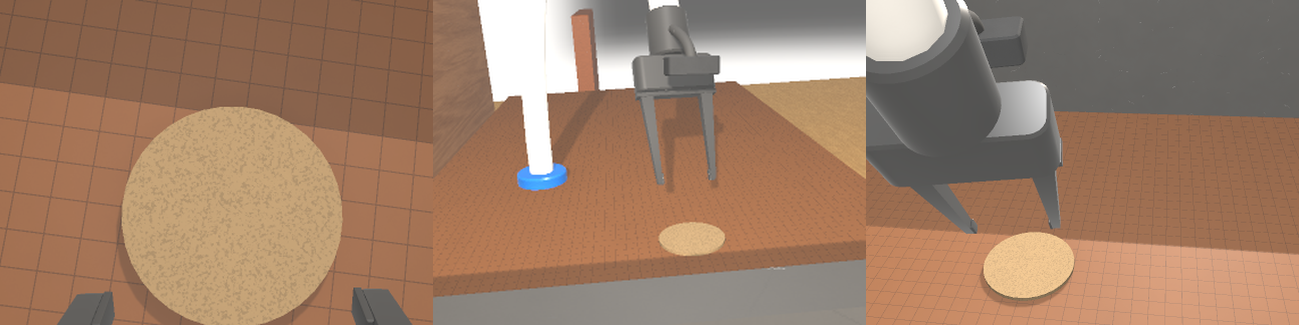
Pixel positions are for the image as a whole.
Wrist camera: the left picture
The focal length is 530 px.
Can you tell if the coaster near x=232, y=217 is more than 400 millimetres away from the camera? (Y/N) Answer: N.
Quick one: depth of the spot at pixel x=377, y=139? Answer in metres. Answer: 0.226 metres.
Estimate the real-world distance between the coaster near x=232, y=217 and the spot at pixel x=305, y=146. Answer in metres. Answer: 0.043 metres.
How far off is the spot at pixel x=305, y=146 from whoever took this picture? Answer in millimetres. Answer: 221 millimetres.
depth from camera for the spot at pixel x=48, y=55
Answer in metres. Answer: 0.230 metres.
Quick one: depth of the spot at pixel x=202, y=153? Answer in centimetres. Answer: 22.0 centimetres.
